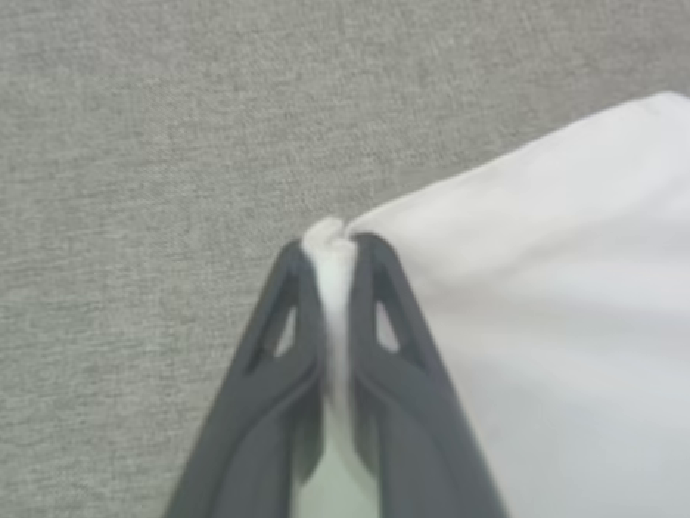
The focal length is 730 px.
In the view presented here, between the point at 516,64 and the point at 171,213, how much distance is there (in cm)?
10.5

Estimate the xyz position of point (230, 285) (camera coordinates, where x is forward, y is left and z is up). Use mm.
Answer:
(183, 29, -6)

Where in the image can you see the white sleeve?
(658,360)

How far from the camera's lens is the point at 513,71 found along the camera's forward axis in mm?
201

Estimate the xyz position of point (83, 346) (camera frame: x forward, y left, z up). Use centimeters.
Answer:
(18.0, 6.4, -2.1)

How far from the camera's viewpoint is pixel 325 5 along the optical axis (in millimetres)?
212

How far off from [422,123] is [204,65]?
6.5 centimetres

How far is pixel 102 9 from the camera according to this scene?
0.21m

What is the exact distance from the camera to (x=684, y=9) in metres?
0.21

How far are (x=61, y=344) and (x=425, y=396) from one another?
0.13m

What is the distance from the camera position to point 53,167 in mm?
197

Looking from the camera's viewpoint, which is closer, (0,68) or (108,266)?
(108,266)

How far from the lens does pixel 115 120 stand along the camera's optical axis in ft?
0.66

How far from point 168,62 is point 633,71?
13.3 cm

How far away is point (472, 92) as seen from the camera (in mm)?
199

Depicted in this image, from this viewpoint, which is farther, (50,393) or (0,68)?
(0,68)

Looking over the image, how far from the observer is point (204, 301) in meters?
0.18
